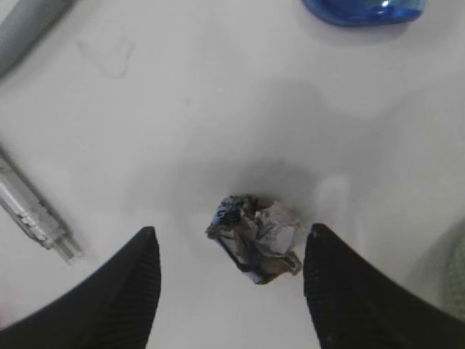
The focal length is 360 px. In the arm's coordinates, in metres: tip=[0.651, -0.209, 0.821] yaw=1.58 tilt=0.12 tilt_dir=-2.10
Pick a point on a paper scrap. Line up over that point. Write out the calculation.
Paper scrap: at (256, 235)
Spot straight below the gripper: (232, 223)
Error right in the picture ≈ 0.009 m
Error up in the picture ≈ -0.004 m
Picture right, in the arm's axes = (cos(yaw), sin(yaw)) = (cos(1.58), sin(1.58)) = (-0.009, 1.000)
Picture up, in the arm's axes = (-sin(yaw), cos(yaw)) = (-1.000, -0.009)
Move = error right · picture right + error up · picture up = 0.009 · (-0.009, 1.000) + (-0.004) · (-1.000, -0.009) = (0.004, 0.009) m
Target = tip + move = (0.651, -0.209) + (0.004, 0.009) = (0.655, -0.200) m
Distance to move = √(0.004² + 0.009²) = 0.010 m
Lined up to begin with (within 0.02 m)? 0.010 < 0.02, so yes
